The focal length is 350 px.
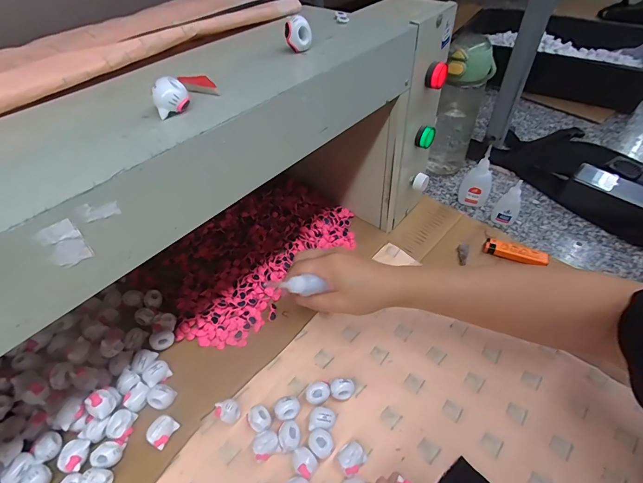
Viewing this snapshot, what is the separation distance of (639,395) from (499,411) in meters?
0.113

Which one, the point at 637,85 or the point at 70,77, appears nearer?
the point at 70,77

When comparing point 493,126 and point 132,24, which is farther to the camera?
point 493,126

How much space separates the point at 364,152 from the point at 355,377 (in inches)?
10.80

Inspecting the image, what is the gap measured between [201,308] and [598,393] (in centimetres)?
44.1

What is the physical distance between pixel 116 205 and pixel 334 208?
1.230 ft

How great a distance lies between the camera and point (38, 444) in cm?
32.0

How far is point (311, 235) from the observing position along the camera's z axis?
1.632 ft

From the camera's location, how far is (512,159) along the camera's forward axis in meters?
0.615

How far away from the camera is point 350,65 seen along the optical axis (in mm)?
292

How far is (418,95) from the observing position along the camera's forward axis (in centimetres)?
39.8

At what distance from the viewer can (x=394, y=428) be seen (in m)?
0.346

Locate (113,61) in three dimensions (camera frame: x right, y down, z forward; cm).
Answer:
(-16.2, -14.0, 27.3)

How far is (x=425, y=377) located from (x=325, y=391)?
0.112 meters

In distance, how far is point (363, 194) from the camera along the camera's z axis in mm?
502

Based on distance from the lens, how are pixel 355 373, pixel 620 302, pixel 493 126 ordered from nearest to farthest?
pixel 620 302 < pixel 355 373 < pixel 493 126

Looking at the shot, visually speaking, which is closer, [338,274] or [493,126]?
[338,274]

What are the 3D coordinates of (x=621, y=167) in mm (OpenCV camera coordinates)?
(455, -112, 532)

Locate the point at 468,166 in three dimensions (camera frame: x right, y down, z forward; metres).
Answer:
(0.265, -0.134, 0.631)

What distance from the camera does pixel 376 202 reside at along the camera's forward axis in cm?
49.3

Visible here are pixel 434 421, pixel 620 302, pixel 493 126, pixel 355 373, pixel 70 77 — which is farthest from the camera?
pixel 493 126

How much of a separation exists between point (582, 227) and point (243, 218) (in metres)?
0.502

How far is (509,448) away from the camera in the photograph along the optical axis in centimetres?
33.1
